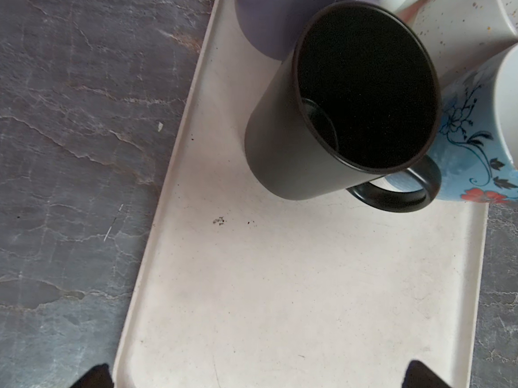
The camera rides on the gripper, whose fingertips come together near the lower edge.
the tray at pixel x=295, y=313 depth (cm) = 22.3
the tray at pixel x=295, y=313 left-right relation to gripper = right
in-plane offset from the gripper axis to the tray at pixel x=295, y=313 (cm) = 3.1 to the right / 7.7 down
